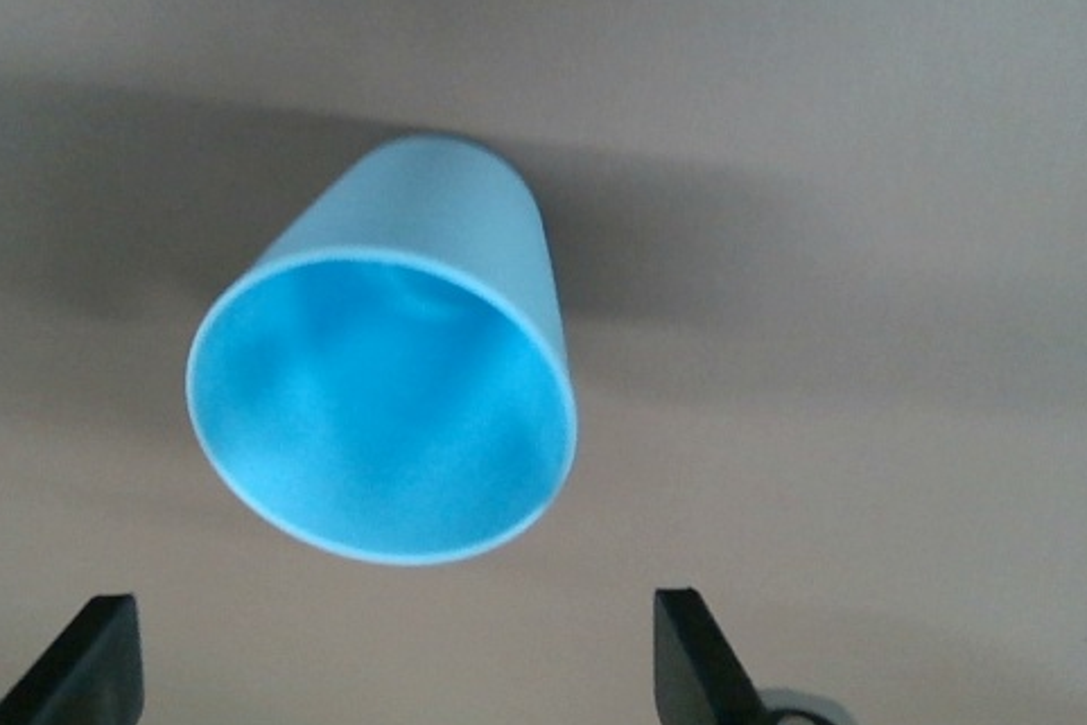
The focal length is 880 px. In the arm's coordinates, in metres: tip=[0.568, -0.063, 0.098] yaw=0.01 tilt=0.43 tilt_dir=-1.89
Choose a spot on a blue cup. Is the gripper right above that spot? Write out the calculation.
Blue cup: pixel (378, 387)
Where the gripper would land: (439, 438)
Offset right in the picture ≈ -0.018 m
Offset up in the picture ≈ -0.002 m
Picture right, in the arm's axes = (cos(yaw), sin(yaw)) = (cos(0.01), sin(0.01)) = (1.000, 0.010)
Picture up, in the arm's axes = (-sin(yaw), cos(yaw)) = (-0.010, 1.000)
Move = offset right × picture right + offset up × picture up = -0.018 × (1.000, 0.010) + (-0.002) × (-0.010, 1.000) = (-0.018, -0.002) m
Goal = tip + move = (0.568, -0.063) + (-0.018, -0.002) = (0.550, -0.065) m
Length of the move = √((-0.018)² + (-0.002)²) = 0.018 m
Lined up (within 0.02 m)? 0.018 < 0.02, so yes
